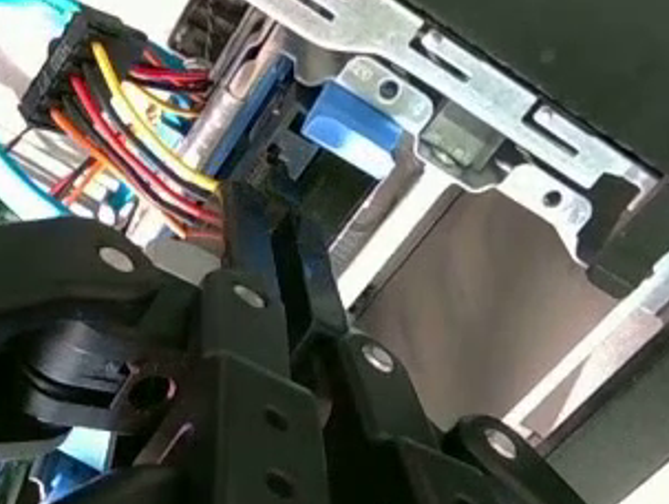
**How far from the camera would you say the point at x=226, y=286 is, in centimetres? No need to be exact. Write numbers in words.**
twelve centimetres

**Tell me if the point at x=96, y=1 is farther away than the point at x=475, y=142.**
yep

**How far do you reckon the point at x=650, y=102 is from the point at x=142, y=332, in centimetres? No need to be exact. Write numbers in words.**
nine centimetres

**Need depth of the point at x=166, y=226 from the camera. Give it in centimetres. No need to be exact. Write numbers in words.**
seventeen centimetres

